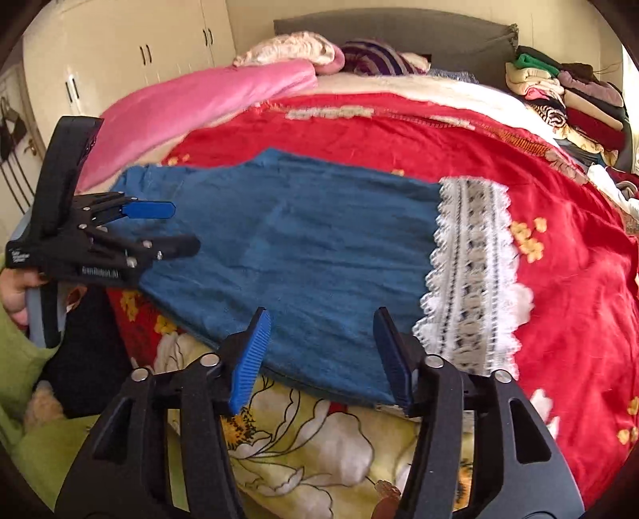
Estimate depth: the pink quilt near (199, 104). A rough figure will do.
64 cm
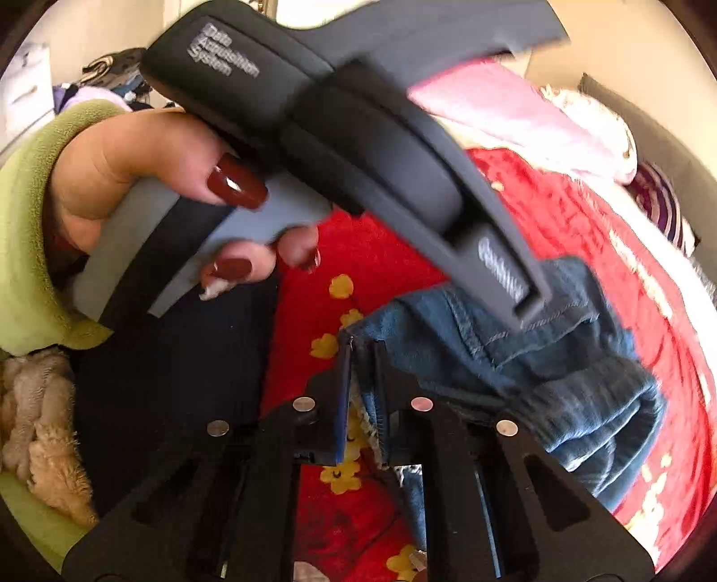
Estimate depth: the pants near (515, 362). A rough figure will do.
11 cm
